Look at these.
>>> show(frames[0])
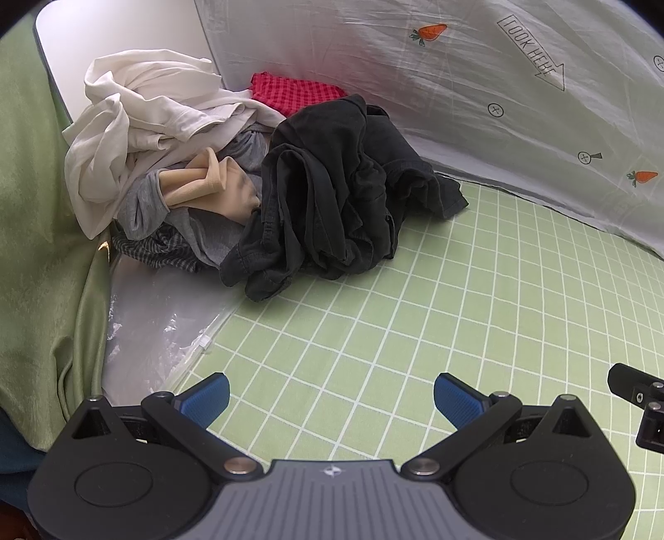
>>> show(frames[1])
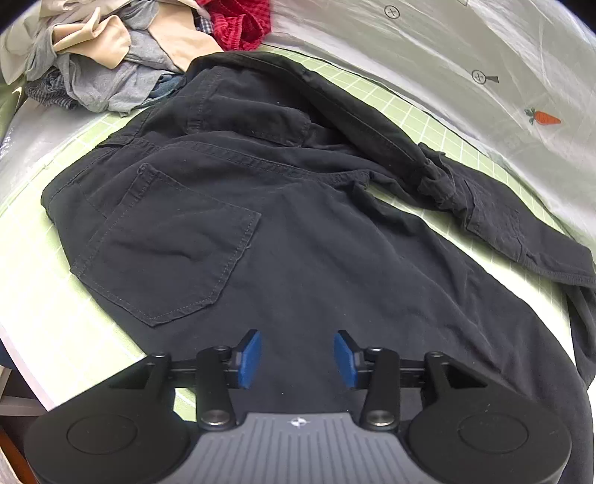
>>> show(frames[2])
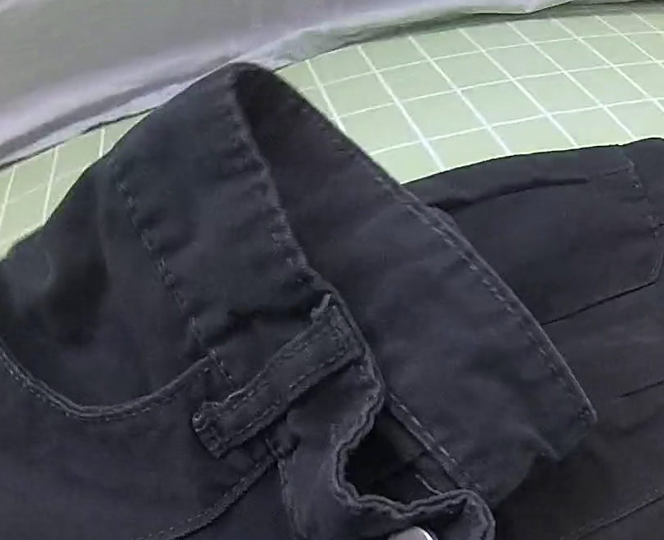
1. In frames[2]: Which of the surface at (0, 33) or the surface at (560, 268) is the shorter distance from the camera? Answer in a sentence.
Between the surface at (0, 33) and the surface at (560, 268), the lens is nearest to the surface at (560, 268).
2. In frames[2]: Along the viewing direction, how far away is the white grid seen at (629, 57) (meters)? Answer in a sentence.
Looking through the camera, the white grid seen at (629, 57) is about 0.369 metres away.
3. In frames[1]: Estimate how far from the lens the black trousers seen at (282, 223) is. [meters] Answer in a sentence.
The photo places the black trousers seen at (282, 223) at a depth of 0.241 metres.
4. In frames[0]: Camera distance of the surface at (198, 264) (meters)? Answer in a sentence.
Along the camera's viewing axis, the surface at (198, 264) is 0.402 metres out.
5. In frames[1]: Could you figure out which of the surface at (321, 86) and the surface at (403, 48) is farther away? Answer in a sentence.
Measured from the camera, the farther of the surface at (321, 86) and the surface at (403, 48) is the surface at (403, 48).
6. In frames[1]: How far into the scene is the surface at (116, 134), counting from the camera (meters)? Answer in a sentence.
The distance between the lens and the surface at (116, 134) is 0.245 metres.
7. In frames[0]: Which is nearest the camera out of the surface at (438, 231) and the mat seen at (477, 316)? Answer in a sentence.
Of the surface at (438, 231) and the mat seen at (477, 316), the one in front from the camera's view is the mat seen at (477, 316).
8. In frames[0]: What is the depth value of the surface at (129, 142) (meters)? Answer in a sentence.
From the lens, the surface at (129, 142) is about 0.281 metres away.
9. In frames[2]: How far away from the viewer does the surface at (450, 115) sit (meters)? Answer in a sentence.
The surface at (450, 115) sits 0.342 metres from the camera.
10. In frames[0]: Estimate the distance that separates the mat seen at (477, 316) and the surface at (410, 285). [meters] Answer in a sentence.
The vector from the mat seen at (477, 316) to the surface at (410, 285) has a length of 0.092 metres.
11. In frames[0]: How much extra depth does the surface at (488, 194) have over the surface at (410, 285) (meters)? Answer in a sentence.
The depth gap between the surface at (410, 285) and the farther surface at (488, 194) is 0.118 metres.
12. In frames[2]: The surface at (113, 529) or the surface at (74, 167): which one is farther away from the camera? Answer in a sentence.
Comparing the surface at (74, 167) and the surface at (113, 529), the more distant object is the surface at (74, 167).
